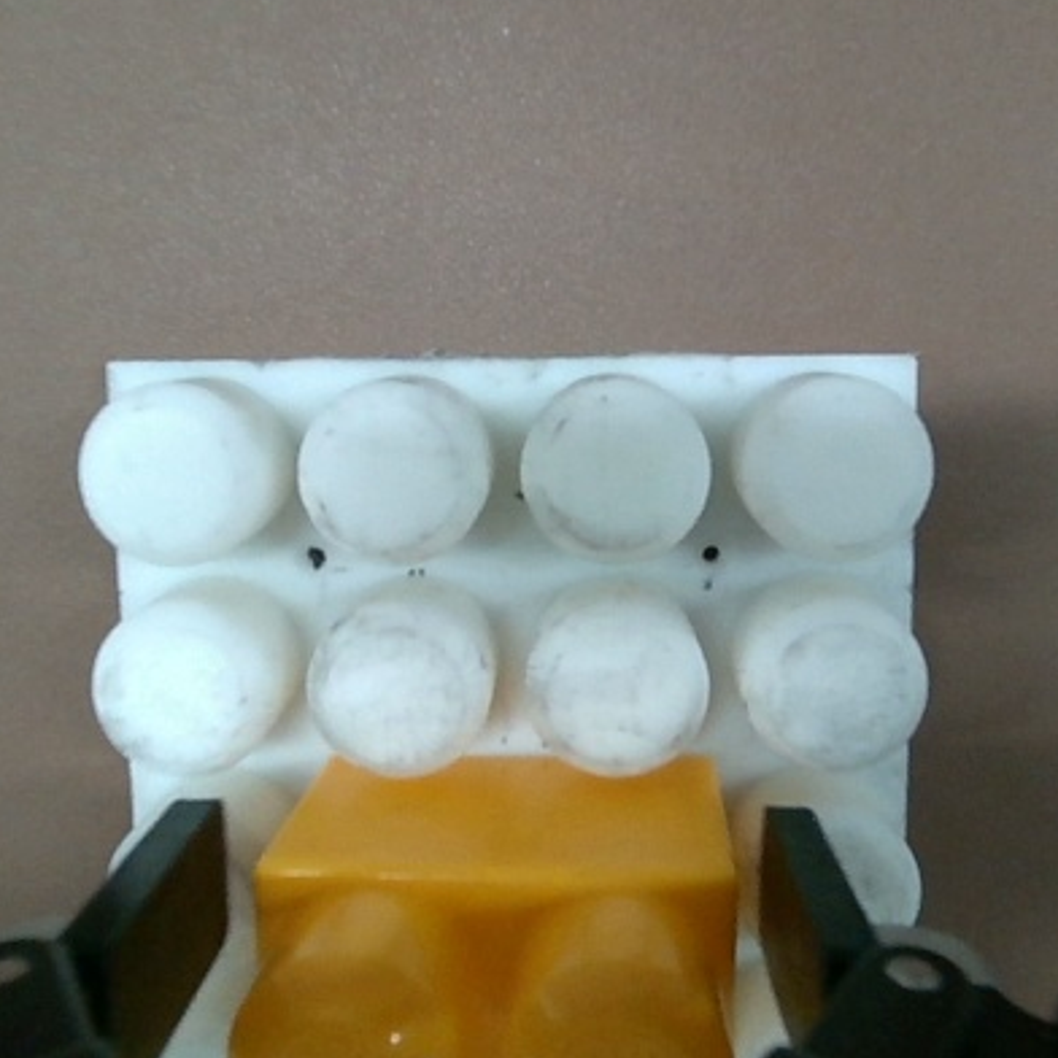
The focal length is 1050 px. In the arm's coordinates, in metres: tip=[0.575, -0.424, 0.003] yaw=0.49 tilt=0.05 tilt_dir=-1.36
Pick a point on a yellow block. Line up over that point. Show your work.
Yellow block: pixel (497, 919)
Going straight down, the gripper lands at: (496, 839)
Gap right in the picture ~ 0.002 m
Gap up in the picture ~ 0.002 m
Picture right, in the arm's axes = (cos(yaw), sin(yaw)) = (cos(0.49), sin(0.49)) = (0.882, 0.471)
Picture up, in the arm's axes = (-sin(yaw), cos(yaw)) = (-0.471, 0.882)
Move = gap right * picture right + gap up * picture up = 0.002 * (0.882, 0.471) + 0.002 * (-0.471, 0.882) = (0.001, 0.003) m
New position = tip + move = (0.575, -0.424) + (0.001, 0.003) = (0.576, -0.421) m
Length of the move = sqrt(0.001**2 + 0.003**2) = 0.003 m
Already lined up (within 0.02 m)? 0.003 < 0.02, so yes
